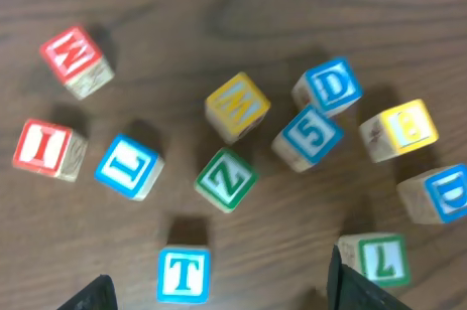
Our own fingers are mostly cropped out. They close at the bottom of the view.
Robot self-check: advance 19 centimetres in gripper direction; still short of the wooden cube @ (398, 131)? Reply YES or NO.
NO

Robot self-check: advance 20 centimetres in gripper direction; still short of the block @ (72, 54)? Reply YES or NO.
NO

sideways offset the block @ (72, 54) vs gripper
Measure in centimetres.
9.3 centimetres to the left

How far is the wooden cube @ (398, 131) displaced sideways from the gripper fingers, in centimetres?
11.8 centimetres to the right

